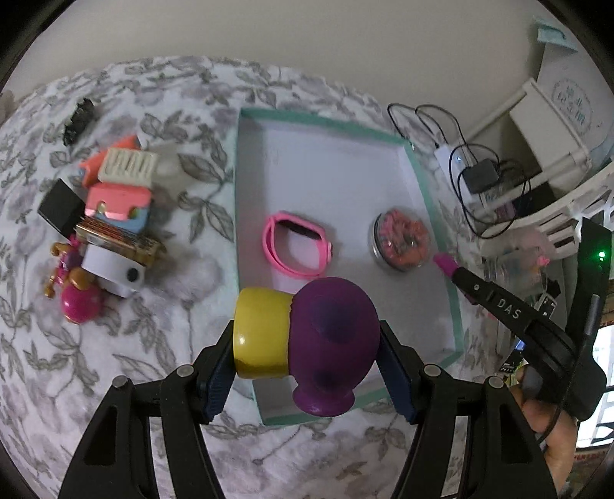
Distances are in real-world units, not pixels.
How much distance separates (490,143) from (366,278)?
569 millimetres

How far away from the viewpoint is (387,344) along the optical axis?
9.1 cm

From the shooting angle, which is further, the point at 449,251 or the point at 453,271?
the point at 449,251

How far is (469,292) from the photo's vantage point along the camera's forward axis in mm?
163

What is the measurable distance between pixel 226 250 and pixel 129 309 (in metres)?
0.10

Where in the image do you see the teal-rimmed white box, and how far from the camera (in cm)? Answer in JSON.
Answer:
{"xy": [455, 307], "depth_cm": 22.8}

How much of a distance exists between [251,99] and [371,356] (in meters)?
0.30

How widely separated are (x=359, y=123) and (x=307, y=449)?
0.40m

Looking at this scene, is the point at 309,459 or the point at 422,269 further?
the point at 422,269

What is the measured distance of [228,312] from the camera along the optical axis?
6.96 inches

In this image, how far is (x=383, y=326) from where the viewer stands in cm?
10.2

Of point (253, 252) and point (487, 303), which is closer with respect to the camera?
point (487, 303)

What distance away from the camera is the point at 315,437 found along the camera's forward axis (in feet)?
0.55

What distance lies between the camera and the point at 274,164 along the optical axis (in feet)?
0.73

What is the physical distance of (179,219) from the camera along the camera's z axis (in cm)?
18.2

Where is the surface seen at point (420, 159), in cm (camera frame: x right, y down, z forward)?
(18.6, -16.8, 32.2)

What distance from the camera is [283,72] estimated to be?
28.1 centimetres

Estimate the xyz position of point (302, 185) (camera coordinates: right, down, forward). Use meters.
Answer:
(-0.003, -0.078, 0.227)
